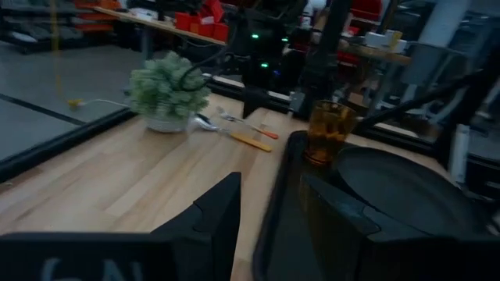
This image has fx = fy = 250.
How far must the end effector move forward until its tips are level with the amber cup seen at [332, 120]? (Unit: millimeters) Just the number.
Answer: 357
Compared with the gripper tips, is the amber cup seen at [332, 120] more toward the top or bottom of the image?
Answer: top
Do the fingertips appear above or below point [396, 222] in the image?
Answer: above
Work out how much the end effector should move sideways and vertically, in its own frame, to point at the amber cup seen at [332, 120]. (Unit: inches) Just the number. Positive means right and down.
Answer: +5.4, +2.6
